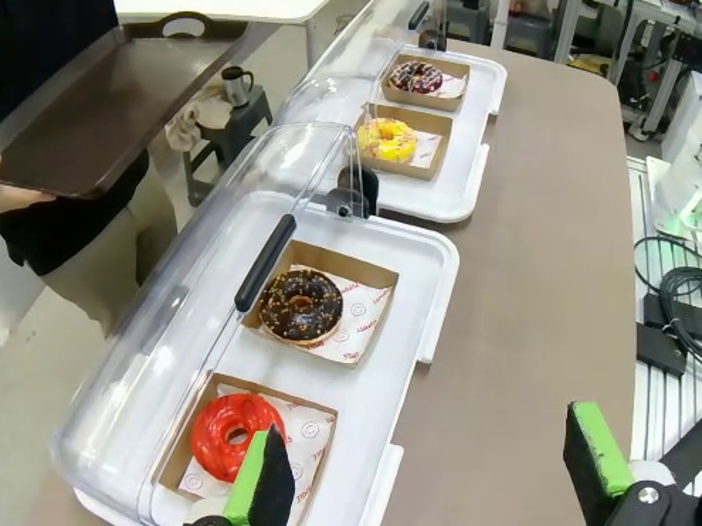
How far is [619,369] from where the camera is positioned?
54.1cm

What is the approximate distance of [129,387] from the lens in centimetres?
35.6

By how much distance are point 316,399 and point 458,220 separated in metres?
0.295

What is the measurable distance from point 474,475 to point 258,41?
3.028 metres

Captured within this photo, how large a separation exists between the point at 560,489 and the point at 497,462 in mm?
74

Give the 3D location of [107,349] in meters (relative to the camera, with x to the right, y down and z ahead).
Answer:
(-0.201, 0.069, 0.386)

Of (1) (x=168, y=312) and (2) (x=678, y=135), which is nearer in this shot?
(1) (x=168, y=312)

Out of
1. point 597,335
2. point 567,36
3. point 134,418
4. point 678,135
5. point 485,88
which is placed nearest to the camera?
point 134,418

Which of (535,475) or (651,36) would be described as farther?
(651,36)

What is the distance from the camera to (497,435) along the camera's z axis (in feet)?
1.632

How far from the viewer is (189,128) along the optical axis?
1652 mm

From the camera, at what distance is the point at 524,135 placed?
31.97 inches

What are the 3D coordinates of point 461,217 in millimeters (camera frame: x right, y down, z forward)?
(143, -59, 652)

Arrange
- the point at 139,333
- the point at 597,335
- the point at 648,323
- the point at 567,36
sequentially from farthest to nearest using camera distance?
the point at 567,36 > the point at 648,323 > the point at 597,335 > the point at 139,333

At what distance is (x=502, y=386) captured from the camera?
1.750 feet

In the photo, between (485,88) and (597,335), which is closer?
(597,335)

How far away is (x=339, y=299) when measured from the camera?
1.866 ft

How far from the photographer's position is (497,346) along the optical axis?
1.851 feet

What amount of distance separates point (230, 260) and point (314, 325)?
17.5 centimetres

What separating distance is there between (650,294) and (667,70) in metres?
1.861

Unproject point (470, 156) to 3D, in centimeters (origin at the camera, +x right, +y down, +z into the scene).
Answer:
(17.9, -16.2, 75.5)

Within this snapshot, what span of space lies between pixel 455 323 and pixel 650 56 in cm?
265.2

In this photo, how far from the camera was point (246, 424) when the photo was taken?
1.547 ft
